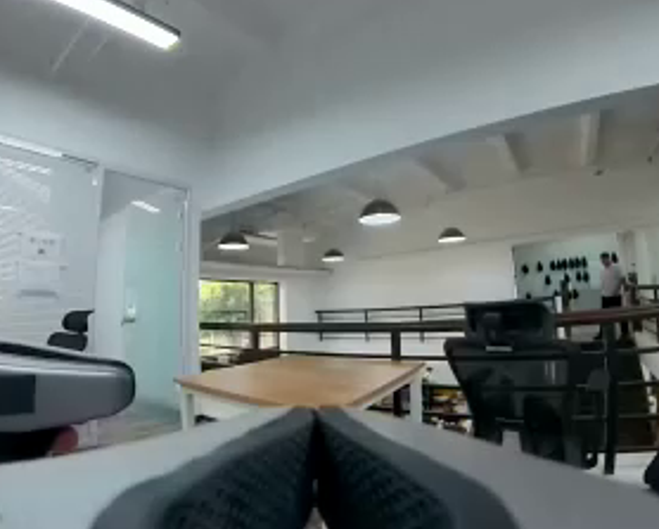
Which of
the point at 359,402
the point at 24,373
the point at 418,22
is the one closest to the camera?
the point at 24,373

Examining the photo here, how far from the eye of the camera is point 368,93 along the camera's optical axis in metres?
2.56

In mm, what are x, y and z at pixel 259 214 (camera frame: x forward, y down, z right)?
(5980, -846, -1200)

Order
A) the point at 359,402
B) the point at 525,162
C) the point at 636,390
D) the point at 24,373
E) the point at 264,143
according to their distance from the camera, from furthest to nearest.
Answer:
the point at 525,162
the point at 264,143
the point at 636,390
the point at 359,402
the point at 24,373

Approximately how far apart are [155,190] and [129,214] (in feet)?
1.45

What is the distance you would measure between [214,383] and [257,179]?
6.690 feet

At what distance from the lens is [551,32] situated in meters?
1.77

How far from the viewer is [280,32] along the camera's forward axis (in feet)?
10.30

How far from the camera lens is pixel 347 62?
2.70 m

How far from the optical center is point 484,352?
4.105 feet

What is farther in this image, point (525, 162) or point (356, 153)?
point (525, 162)

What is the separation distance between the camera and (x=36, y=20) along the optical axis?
2.08m

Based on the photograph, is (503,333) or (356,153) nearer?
(503,333)

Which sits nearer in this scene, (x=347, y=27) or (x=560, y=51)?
(x=560, y=51)

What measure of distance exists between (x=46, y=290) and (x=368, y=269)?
17.320 ft

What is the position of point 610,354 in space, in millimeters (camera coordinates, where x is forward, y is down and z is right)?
(1628, 510, 1500)

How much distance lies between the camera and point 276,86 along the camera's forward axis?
3191mm

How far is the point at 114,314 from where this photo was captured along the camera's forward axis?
3500mm

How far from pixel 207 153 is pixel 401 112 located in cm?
227.9

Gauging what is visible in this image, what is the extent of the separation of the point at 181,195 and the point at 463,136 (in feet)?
9.01

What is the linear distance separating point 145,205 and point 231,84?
164.8 cm

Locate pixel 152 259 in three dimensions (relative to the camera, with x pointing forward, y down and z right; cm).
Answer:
(352.0, -2.7, -186.0)

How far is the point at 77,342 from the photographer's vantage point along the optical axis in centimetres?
212.0
